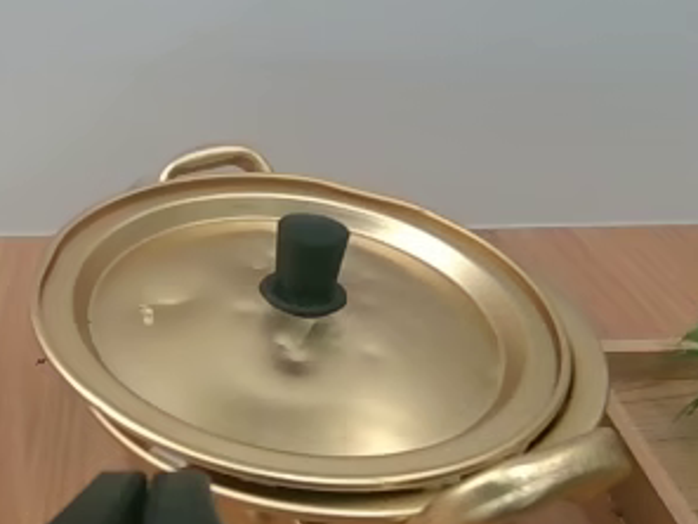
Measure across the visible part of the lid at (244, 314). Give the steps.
Real span: about 16.7 cm
Endpoints: (52, 249), (550, 418)
Span in the image = sqrt((550 - 52)^2 + (418 - 249)^2) = 526 px
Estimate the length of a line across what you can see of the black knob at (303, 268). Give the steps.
Real span: about 3.2 cm
Endpoints: (302, 317), (306, 213)
Span in the image = sqrt((306 - 302)^2 + (317 - 213)^2) = 104 px
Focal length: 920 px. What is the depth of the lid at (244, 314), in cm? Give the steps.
Distance from the camera = focal length * real span / span in the image = 920 * 16.7 / 526 = 29.2 cm
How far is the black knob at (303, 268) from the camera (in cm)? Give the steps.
Distance from the camera = focal length * real span / span in the image = 920 * 3.2 / 104 = 28.3 cm
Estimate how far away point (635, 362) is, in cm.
36.9
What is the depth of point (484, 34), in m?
0.454
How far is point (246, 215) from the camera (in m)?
0.346
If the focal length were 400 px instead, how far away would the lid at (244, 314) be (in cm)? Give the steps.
Distance from the camera = focal length * real span / span in the image = 400 * 16.7 / 526 = 12.7 cm
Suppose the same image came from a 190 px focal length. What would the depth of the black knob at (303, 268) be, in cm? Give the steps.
Distance from the camera = focal length * real span / span in the image = 190 * 3.2 / 104 = 5.8 cm
